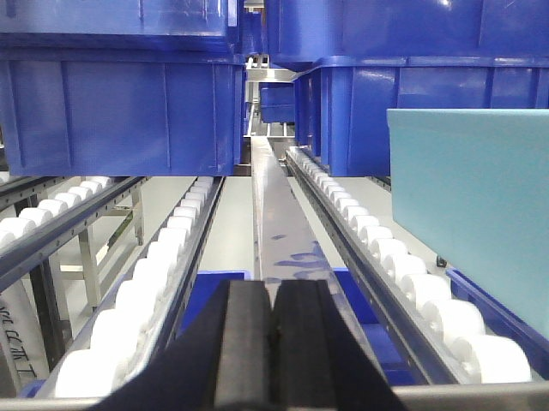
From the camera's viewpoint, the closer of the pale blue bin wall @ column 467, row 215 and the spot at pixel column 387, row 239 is the pale blue bin wall @ column 467, row 215.
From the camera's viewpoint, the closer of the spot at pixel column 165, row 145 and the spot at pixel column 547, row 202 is the spot at pixel column 547, row 202.
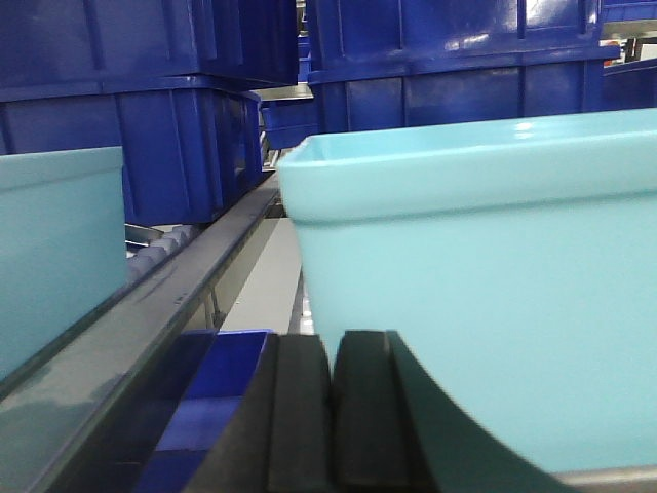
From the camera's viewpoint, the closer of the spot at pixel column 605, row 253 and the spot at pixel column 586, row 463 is the spot at pixel column 605, row 253.
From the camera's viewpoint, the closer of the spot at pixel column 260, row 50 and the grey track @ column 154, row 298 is the grey track @ column 154, row 298.
